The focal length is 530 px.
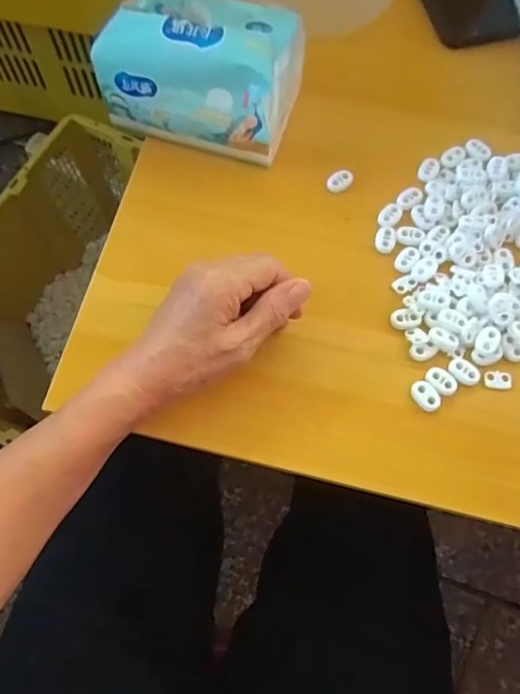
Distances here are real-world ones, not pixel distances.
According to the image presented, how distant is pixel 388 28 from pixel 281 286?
1.144 feet

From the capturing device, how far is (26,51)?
93.9 centimetres

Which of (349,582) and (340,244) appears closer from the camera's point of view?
(340,244)

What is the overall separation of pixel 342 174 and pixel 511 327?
175mm

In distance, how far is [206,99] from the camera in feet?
1.32

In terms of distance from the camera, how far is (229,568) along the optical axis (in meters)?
0.81

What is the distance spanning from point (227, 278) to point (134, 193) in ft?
0.48

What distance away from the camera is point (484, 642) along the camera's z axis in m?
0.79

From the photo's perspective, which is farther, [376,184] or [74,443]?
[376,184]

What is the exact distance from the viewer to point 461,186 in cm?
42.7

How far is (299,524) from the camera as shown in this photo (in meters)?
0.51

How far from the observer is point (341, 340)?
390mm

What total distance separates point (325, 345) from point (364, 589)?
24.1 centimetres

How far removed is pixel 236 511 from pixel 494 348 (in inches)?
22.62

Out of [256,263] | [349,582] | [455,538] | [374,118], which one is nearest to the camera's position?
[256,263]

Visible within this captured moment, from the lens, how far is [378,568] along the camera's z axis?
47.6 cm

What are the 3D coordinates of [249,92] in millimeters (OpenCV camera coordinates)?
(-8, -185, 389)

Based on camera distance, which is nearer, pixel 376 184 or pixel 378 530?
pixel 376 184

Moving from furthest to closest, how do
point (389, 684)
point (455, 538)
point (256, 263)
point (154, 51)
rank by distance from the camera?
point (455, 538), point (389, 684), point (154, 51), point (256, 263)

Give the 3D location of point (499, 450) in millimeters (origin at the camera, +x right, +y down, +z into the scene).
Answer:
(158, 69, 352)

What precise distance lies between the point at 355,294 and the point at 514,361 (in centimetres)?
12.2

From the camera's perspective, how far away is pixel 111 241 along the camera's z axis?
409 mm

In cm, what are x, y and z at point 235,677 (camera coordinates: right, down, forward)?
(-2.2, 29.9, 46.7)
